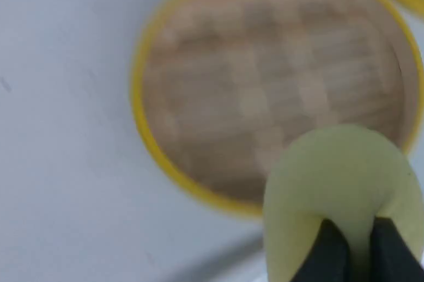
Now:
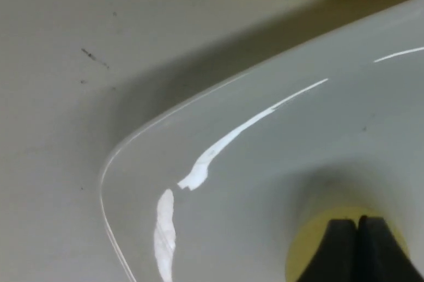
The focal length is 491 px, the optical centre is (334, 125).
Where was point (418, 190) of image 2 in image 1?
out of view
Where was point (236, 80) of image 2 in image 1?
[248, 279]
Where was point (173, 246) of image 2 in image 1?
out of view
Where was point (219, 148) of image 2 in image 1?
out of view
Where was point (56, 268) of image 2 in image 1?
out of view
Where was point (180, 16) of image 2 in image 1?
[210, 243]
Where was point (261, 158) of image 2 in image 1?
out of view
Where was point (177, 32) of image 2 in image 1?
[208, 253]
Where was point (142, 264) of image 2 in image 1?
out of view
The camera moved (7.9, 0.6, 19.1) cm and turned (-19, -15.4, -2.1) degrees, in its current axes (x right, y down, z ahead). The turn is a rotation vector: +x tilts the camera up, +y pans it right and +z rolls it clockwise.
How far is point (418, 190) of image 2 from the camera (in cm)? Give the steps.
Match in image 1: out of view, so can't triangulate
Depth by eye ≈ 22.8 cm
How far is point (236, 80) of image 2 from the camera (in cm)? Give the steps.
Match in image 1: (248, 279)
Lens distortion: small
Without the rotation = (248, 279) rotated by (19, 15.4, 2.1) degrees = (381, 109)
Parallax in x = 381 − 236 = 145 px
Pixels from centre = 381 − 334 = 47 px
Depth = (focal length × move right − pixels from centre × move ahead) ÷ parallax = (491 × 7.9 − 47 × 19.1) ÷ 145 = (3878.9 − 897.7) ÷ 145 = 2981.2 ÷ 145 = 20.6 cm
